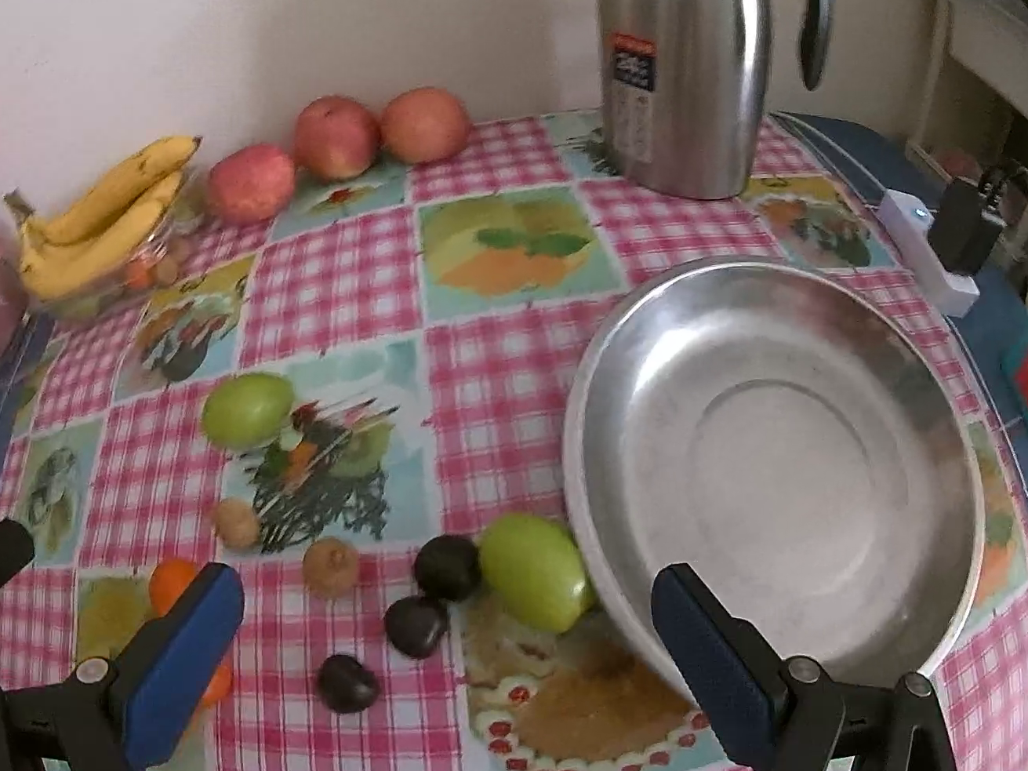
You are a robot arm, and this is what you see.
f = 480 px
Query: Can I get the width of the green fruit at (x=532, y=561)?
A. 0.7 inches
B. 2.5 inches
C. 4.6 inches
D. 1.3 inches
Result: D
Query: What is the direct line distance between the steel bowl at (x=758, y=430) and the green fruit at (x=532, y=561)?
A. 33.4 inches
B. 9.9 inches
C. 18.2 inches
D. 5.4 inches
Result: D
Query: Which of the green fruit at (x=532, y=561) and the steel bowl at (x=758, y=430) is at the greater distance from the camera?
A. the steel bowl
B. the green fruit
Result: A
